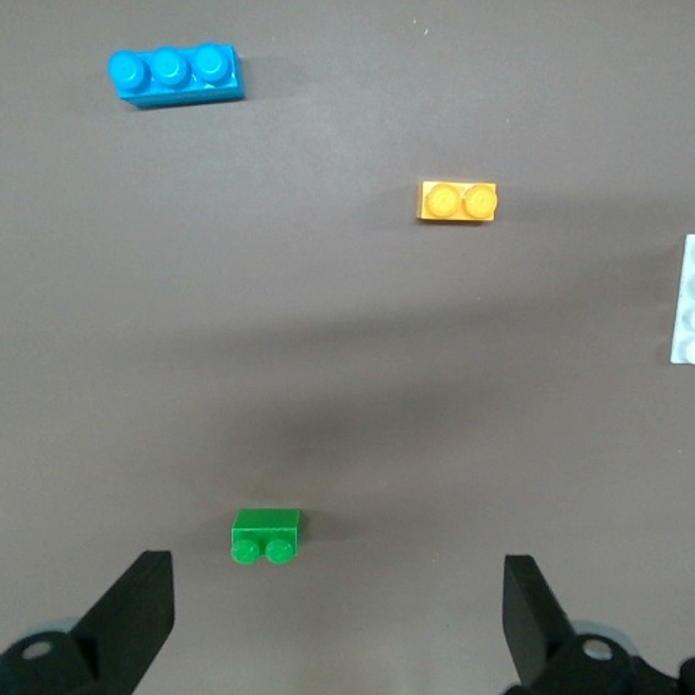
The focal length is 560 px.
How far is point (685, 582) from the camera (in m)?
0.627
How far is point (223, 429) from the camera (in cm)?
54.4
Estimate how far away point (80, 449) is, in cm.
54.0
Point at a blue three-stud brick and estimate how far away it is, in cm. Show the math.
Location: (167, 76)
Edge pixels: (114, 81), (241, 69)
Size in the image = sqrt((241 - 114)**2 + (81 - 69)**2) = 128 px
Real size ~ 9.4 cm
Depth = focal length * real size / size in the image = 560 * 9.4 / 128 = 41.1 cm
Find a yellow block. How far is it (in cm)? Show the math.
Location: (451, 201)
Edge pixels: (419, 200), (497, 202)
Size in the image = sqrt((497 - 419)**2 + (202 - 200)**2) = 78 px
Real size ~ 6.4 cm
Depth = focal length * real size / size in the image = 560 * 6.4 / 78 = 45.9 cm
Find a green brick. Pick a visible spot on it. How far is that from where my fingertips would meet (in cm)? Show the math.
Where the fingertips would meet: pixel (341, 565), depth ~ 16.4 cm
Green brick: pixel (264, 532), depth ~ 54.4 cm
Forward = object depth - fingertip depth = 54.4 - 16.4 = 38.0 cm
Right of the fingertips ~ -9.9 cm
Down from the fingertips ~ 11.1 cm
Total distance = sqrt(forward**2 + right**2 + down**2) = sqrt(38.0**2 + (-9.9)**2 + 11.1**2) = 40.8 cm
